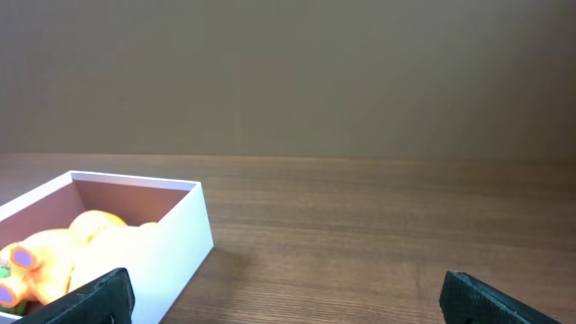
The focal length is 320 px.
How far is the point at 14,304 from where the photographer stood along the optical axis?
0.277 meters

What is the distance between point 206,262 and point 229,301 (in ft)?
0.229

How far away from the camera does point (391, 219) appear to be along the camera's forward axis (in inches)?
17.33

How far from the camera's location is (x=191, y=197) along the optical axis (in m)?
0.349

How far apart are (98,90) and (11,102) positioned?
0.218m

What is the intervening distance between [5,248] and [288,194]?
0.347m

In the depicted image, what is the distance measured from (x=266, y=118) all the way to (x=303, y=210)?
8.97 inches

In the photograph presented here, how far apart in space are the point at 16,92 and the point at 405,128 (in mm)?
801

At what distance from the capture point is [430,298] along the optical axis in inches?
12.42

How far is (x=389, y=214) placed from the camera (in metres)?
0.450

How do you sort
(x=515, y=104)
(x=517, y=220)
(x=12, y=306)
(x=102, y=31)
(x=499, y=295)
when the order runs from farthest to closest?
(x=102, y=31) > (x=515, y=104) > (x=517, y=220) > (x=12, y=306) > (x=499, y=295)

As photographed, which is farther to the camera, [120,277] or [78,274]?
[78,274]

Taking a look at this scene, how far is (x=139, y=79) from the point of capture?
2.077ft

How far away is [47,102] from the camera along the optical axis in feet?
2.261

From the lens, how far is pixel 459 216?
439 millimetres

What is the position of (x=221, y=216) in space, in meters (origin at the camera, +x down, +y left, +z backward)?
(0.079, 0.097, -0.471)

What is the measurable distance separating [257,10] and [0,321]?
0.507 meters

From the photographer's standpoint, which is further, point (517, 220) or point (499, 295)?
point (517, 220)

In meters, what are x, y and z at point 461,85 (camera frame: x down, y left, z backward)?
(-0.130, -0.296, -0.544)

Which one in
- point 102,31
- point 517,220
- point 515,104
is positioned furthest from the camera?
point 102,31

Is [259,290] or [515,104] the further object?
[515,104]

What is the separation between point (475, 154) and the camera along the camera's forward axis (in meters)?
0.591

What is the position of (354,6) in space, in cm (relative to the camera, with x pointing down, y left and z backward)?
(-25.0, -10.7, -51.8)
